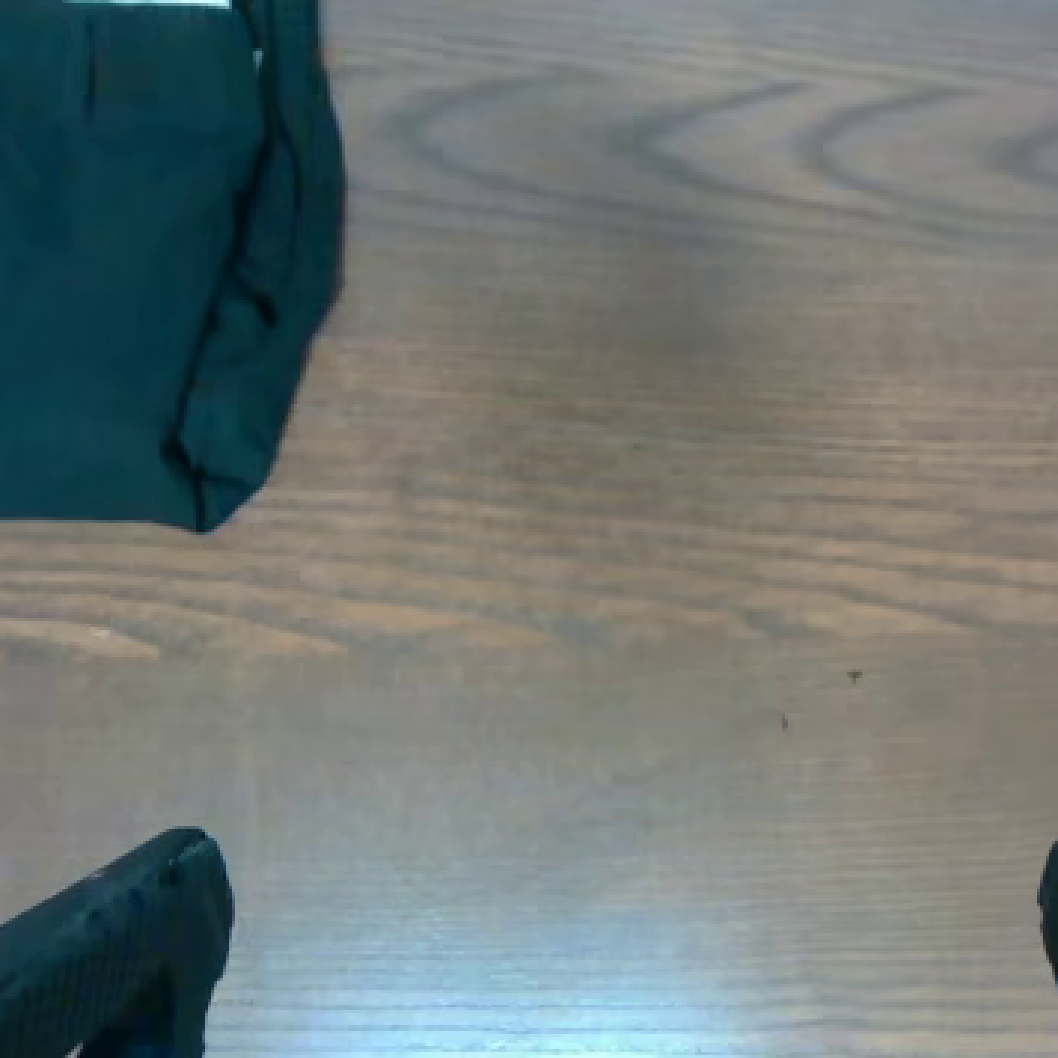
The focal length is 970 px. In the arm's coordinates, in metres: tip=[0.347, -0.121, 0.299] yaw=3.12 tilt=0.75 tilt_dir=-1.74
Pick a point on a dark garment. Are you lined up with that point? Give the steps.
Dark garment: at (16, 182)
Spot straight below the gripper: (525, 831)
Gap right in the image ≈ -0.224 m
Gap up in the image ≈ 0.255 m
Image right, in the arm's axes = (cos(yaw), sin(yaw)) = (cos(3.12), sin(3.12)) = (-1.000, 0.022)
Image up, in the arm's axes = (-sin(yaw), cos(yaw)) = (-0.022, -1.000)
Move = gap right × image right + gap up × image up = -0.224 × (-1.000, 0.022) + 0.255 × (-0.022, -1.000) = (0.218, -0.260) m
Target = tip + move = (0.347, -0.121) + (0.218, -0.260) = (0.565, -0.381) m
Distance to move = √(0.218² + (-0.260)²) = 0.339 m
Lined up (within 0.02 m)? 0.339 ≥ 0.02, so no
